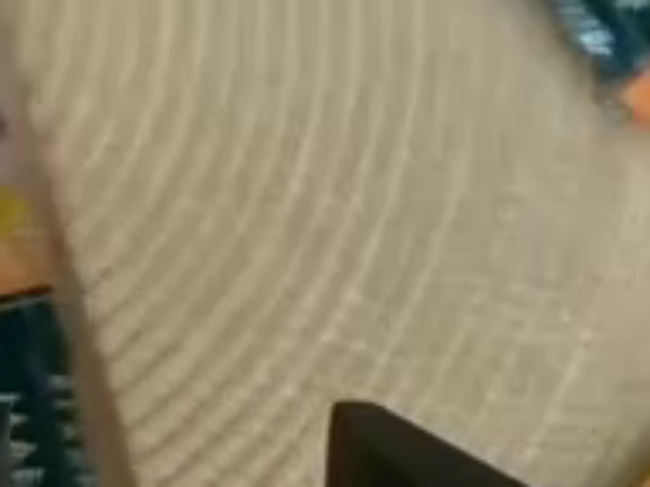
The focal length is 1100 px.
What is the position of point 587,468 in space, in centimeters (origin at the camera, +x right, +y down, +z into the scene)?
(4.6, 4.1, 21.1)

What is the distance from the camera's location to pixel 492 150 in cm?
20.7

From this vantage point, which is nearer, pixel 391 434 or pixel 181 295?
pixel 391 434

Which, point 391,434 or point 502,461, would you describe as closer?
point 391,434

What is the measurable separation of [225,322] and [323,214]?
0.026 metres

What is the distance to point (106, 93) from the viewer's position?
0.184m

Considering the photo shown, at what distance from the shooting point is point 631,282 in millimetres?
215

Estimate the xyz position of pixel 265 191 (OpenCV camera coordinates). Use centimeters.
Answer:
(-1.1, -0.9, 19.3)

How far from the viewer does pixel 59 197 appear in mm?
181

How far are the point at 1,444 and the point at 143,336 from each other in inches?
3.73

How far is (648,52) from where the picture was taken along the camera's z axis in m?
0.213

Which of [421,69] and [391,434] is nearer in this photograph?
[391,434]

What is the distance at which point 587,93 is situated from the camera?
214 mm

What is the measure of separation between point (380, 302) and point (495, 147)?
0.115 feet

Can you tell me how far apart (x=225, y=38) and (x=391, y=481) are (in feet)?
0.381

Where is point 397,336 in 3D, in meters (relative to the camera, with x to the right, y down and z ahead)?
(0.012, 0.016, 0.200)

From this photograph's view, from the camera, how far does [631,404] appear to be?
0.214 meters

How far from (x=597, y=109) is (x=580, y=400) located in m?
0.053

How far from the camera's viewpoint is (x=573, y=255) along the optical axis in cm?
21.2

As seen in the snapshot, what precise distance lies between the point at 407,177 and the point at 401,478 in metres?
0.116

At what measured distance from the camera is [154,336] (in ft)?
0.608
